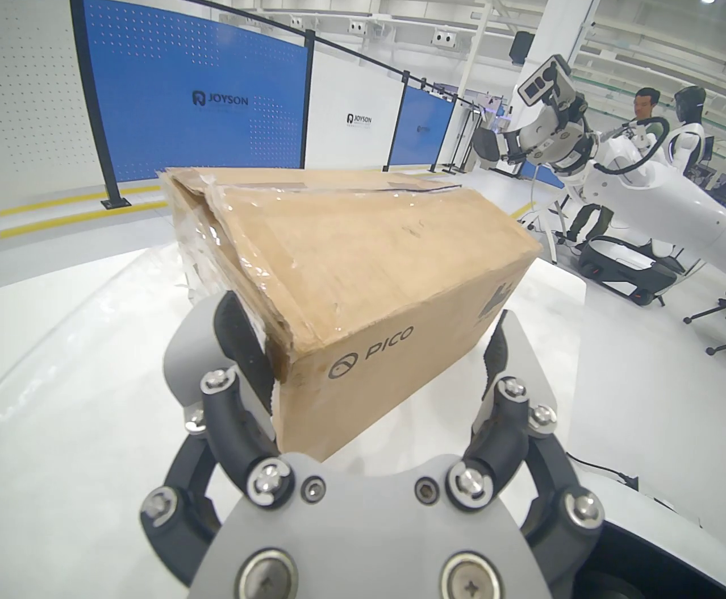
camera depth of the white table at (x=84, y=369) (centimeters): 24.9
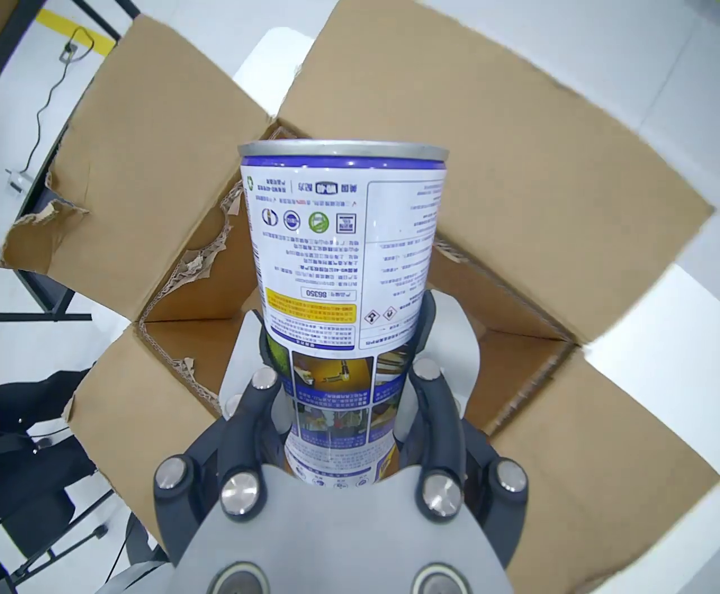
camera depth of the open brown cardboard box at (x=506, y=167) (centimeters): 18.9
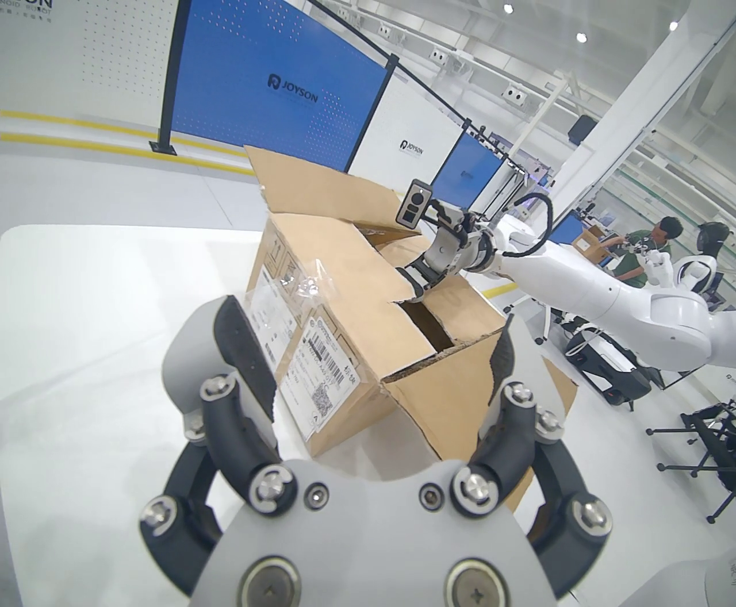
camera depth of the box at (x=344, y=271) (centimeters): 29.5
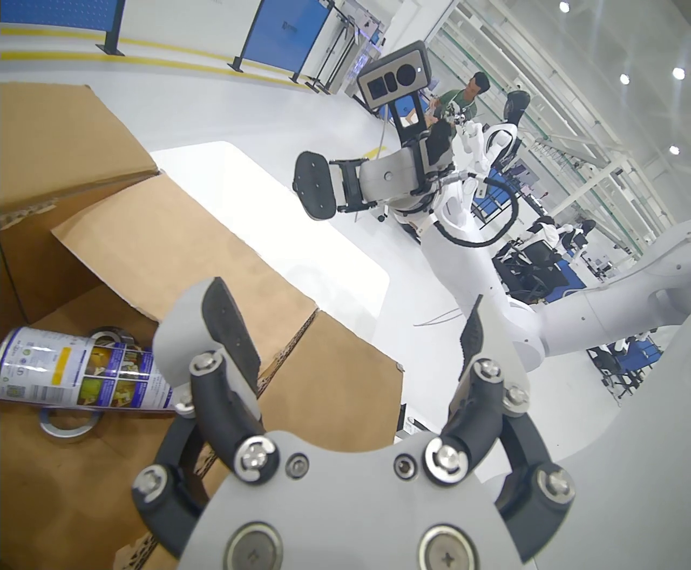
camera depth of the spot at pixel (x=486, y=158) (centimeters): 210.6
